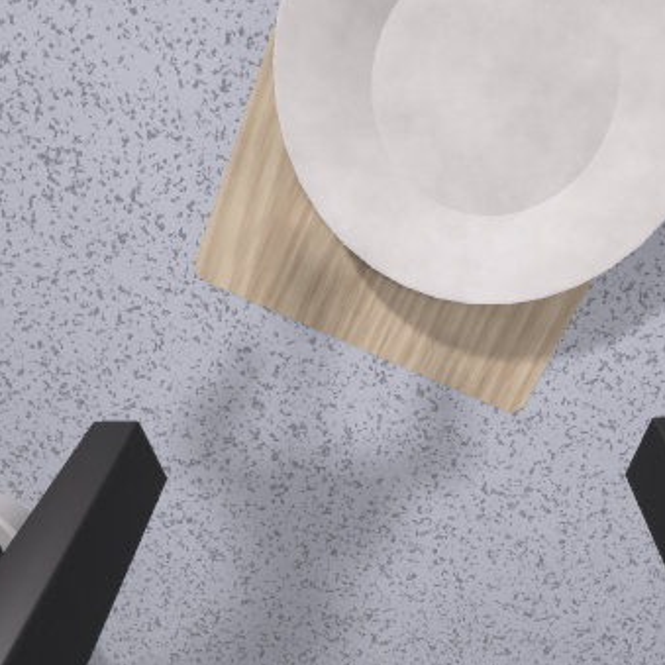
Operator: What's the distance to the surface at <628, 346> from the camera position?
Robot: around 12.4 in
Operator: Distance of the plate at pixel <503, 51> from the lens?
Robot: around 11.1 in
Operator: Give me the depth of the surface at <104, 81>.
Robot: around 13.0 in
